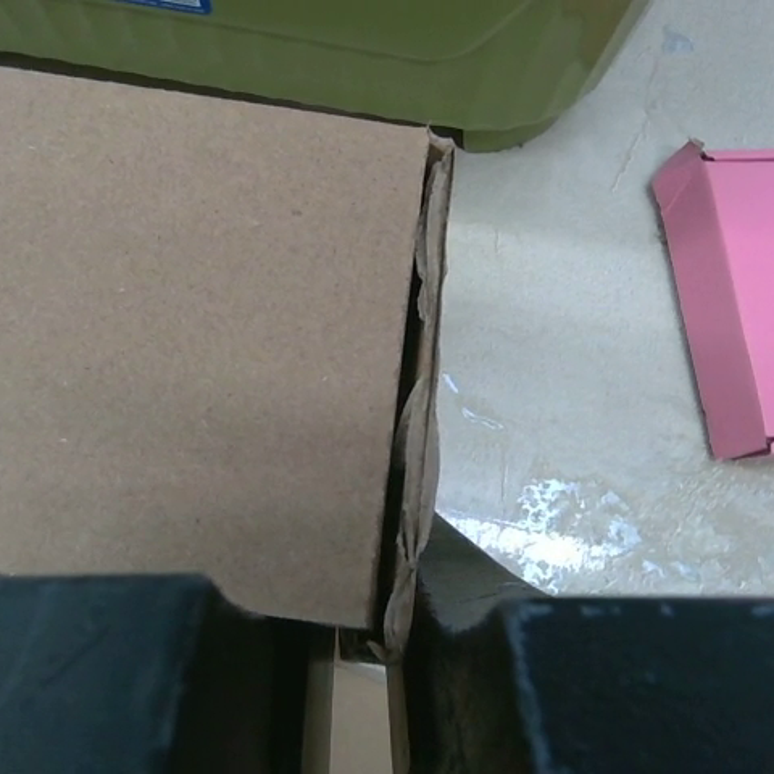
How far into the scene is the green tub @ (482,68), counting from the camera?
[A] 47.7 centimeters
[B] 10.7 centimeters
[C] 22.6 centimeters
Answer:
C
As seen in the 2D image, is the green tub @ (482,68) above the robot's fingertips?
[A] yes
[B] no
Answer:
A
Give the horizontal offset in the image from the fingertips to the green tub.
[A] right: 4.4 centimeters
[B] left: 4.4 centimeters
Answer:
A
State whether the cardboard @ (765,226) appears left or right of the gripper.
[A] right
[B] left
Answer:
A
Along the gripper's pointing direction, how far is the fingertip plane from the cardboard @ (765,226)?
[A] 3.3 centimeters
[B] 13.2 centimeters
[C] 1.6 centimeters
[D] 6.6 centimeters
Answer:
B
